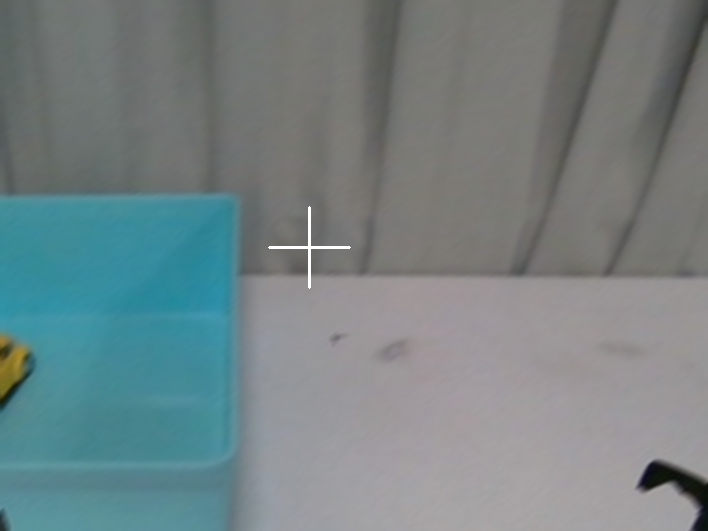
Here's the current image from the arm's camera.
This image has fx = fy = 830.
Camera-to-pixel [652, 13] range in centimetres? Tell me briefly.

62.0 cm from the camera.

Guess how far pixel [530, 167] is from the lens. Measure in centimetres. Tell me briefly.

Approximately 65.9 cm.

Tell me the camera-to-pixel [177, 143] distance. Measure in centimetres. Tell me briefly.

62.1 cm, roughly.

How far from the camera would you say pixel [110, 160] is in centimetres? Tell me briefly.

Approximately 61.9 cm.

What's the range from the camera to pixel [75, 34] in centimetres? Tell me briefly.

About 57.5 cm.

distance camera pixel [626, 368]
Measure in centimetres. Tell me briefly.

Looks like 63.9 cm.

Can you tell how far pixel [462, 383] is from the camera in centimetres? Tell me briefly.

The camera is 60.2 cm from pixel [462, 383].

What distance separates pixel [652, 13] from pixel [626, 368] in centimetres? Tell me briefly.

25.2 cm or so.

